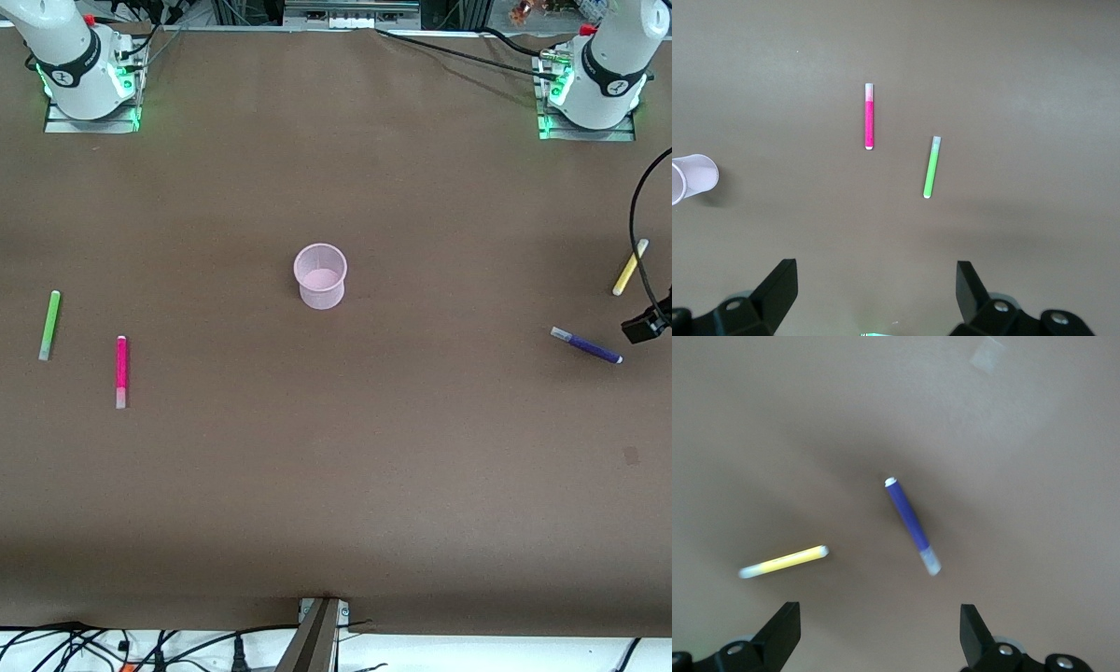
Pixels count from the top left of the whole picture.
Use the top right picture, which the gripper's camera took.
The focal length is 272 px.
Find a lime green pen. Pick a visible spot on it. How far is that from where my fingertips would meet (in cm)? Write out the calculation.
Where the fingertips would meet: at (879, 267), depth ≈ 16.4 cm
Lime green pen: at (931, 167), depth ≈ 56.6 cm
Forward = object depth − fingertip depth = 56.6 − 16.4 = 40.2 cm
Right of the fingertips ≈ 8.1 cm
Down from the fingertips ≈ -6.3 cm
Straight-line distance = √(forward² + right² + down²) = √(40.2² + 8.1² + (-6.3)²) = 41.5 cm
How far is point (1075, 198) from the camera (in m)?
0.584
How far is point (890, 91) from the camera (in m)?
0.550
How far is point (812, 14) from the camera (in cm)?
52.7
